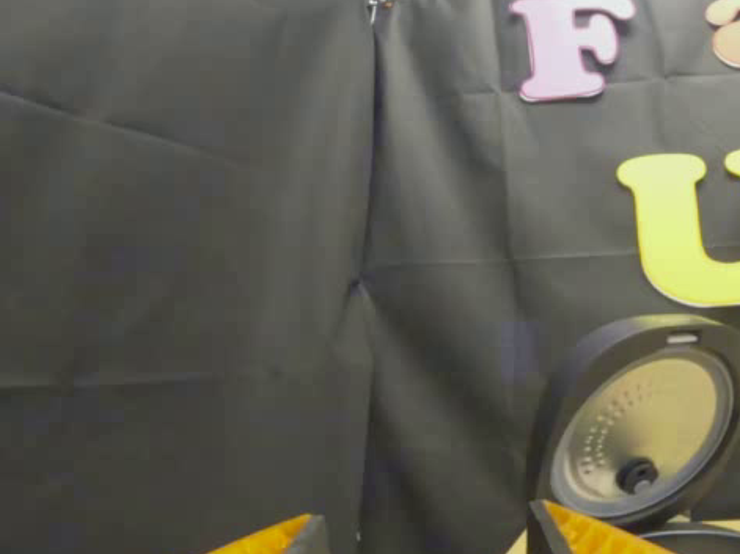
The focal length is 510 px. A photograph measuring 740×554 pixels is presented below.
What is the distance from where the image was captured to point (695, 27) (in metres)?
0.84

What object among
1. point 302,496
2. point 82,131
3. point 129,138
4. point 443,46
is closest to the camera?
point 82,131

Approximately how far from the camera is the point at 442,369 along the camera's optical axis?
3.169 ft

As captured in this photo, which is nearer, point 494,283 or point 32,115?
point 32,115

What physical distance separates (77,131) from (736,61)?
1.26 metres

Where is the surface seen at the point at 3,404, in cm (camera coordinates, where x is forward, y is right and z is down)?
(47.8, -45.4, 17.8)

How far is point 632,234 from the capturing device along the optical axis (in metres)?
0.85

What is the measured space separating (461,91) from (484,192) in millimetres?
306

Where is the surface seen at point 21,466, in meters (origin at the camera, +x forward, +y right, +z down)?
(0.477, -0.446, 0.271)

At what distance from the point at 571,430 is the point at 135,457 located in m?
0.57

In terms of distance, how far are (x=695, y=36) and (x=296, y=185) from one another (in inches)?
38.49

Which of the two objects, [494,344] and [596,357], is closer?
[596,357]

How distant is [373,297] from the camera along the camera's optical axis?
1.07 meters

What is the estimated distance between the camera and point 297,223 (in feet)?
3.10

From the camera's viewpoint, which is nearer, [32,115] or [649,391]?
[649,391]

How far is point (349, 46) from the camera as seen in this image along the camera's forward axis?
1.15 meters

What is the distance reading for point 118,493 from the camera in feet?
1.90

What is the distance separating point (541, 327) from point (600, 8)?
0.89 meters

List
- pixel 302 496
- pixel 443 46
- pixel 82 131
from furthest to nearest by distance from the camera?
1. pixel 443 46
2. pixel 302 496
3. pixel 82 131

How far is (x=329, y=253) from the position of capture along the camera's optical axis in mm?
999

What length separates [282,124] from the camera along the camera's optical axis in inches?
37.28

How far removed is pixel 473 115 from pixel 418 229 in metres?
0.33

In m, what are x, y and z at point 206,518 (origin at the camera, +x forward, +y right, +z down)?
(0.675, -0.265, 0.428)
